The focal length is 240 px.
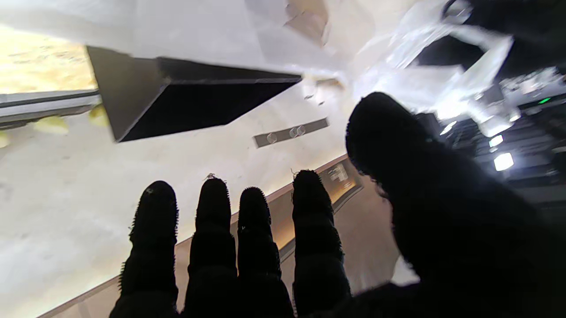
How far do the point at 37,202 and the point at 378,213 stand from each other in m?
0.95

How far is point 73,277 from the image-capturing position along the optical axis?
13.58 inches

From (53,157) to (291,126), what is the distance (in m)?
0.58

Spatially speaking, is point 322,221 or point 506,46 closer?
point 322,221

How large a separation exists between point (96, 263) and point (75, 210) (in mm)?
91

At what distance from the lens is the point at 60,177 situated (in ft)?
1.27

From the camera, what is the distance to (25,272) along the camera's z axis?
1.047 ft

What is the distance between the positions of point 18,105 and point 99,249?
0.27 meters

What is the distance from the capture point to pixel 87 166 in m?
0.41

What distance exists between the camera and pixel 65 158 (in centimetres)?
40.2

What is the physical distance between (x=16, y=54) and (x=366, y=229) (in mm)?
922

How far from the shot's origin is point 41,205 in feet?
1.18

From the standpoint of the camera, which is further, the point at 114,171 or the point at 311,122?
the point at 311,122

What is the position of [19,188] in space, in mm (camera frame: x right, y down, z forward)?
(-379, 45, 355)

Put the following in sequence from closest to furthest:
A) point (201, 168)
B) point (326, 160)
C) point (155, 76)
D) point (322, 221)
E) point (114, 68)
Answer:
point (322, 221), point (155, 76), point (114, 68), point (201, 168), point (326, 160)

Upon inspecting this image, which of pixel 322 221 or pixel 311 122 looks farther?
pixel 311 122

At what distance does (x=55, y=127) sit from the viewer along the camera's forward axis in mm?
414

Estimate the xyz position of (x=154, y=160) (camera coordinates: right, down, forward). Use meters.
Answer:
(-0.233, 0.005, 0.478)

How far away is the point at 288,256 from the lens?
553mm

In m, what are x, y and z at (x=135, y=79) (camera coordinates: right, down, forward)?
(-0.098, -0.057, 0.173)

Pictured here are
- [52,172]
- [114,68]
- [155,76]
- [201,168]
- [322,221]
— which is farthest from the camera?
[201,168]

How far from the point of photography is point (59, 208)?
36.9cm
